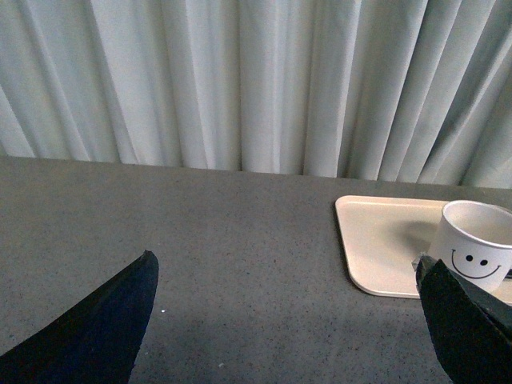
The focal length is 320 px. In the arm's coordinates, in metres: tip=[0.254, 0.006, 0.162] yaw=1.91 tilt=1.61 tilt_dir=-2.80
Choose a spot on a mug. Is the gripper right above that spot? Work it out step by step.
Mug: at (472, 242)
Going straight down, the gripper lands: below the image
Offset right in the image ≈ 0.235 m
Offset up in the image ≈ 0.207 m
Image right, in the arm's axes = (cos(yaw), sin(yaw)) = (cos(1.91), sin(1.91)) = (-0.333, 0.943)
Image up, in the arm's axes = (-sin(yaw), cos(yaw)) = (-0.943, -0.333)
Move = offset right · image right + offset up · image up = 0.235 · (-0.333, 0.943) + 0.207 · (-0.943, -0.333) = (-0.273, 0.153) m
New position = tip + move = (0.254, 0.006) + (-0.273, 0.153) = (-0.019, 0.159) m
Length of the move = √((-0.273)² + 0.153²) = 0.313 m
Lined up (within 0.02 m)? 0.313 ≥ 0.02, so no
